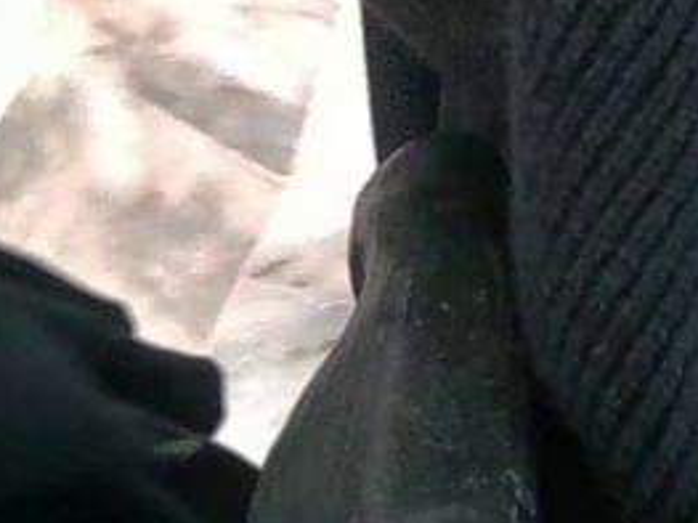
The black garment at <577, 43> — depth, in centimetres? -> About 5.8 centimetres.
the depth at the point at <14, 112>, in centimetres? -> Depth: 99.8 centimetres.
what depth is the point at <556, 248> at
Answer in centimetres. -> The point at <556, 248> sits about 6.0 centimetres away.
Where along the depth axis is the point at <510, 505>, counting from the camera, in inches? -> Depth: 2.1 inches.
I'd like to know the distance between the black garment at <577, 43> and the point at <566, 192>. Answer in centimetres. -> Roughly 0.8 centimetres in a straight line.
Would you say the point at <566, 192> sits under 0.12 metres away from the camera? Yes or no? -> Yes.
